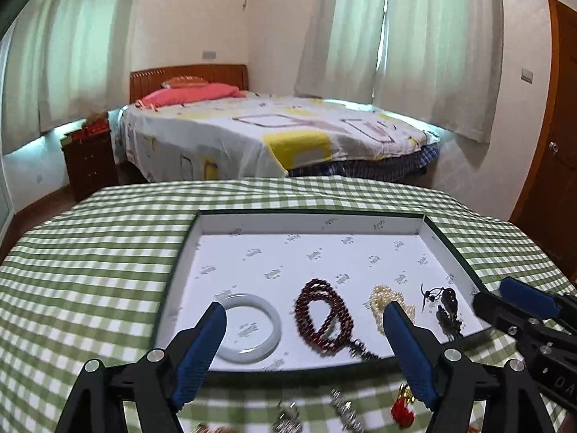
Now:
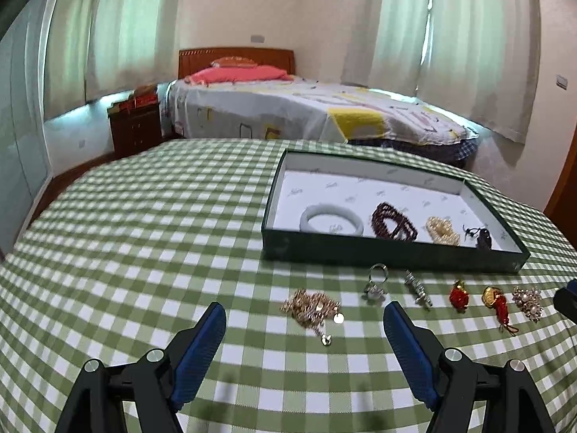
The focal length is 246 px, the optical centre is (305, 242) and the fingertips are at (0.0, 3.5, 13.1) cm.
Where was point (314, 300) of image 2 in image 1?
out of view
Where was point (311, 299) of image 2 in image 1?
out of view
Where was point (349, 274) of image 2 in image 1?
[260, 400]
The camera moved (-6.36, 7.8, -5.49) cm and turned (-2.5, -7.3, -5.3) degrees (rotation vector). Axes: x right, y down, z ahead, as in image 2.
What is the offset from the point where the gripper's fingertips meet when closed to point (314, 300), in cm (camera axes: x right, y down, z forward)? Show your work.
Match in image 1: out of view, so can't triangulate
Depth by eye ≈ 18.7 cm
Right of the camera = (x - centre x) · depth / focal length = (314 - 305) · 18.7 / 246 = 0.7 cm
Down from the camera = (y - centre y) · depth / focal length = (300 - 242) · 18.7 / 246 = 4.4 cm
From the fingertips = (right, down, depth) - fingertips = (0.7, 4.4, 18.7) - (0.0, 3.5, 13.1) = (0.7, 0.9, 5.6) cm
Would closing now pinch that exact spot? no
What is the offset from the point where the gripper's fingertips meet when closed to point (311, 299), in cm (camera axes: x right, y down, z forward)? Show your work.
Match in image 1: out of view, so can't triangulate
Depth by eye ≈ 18.7 cm
Right of the camera = (x - centre x) · depth / focal length = (311 - 305) · 18.7 / 246 = 0.5 cm
Down from the camera = (y - centre y) · depth / focal length = (299 - 242) · 18.7 / 246 = 4.3 cm
From the fingertips = (right, down, depth) - fingertips = (0.5, 4.3, 18.7) - (0.0, 3.5, 13.1) = (0.5, 0.8, 5.6) cm
Would closing now pinch that exact spot? no
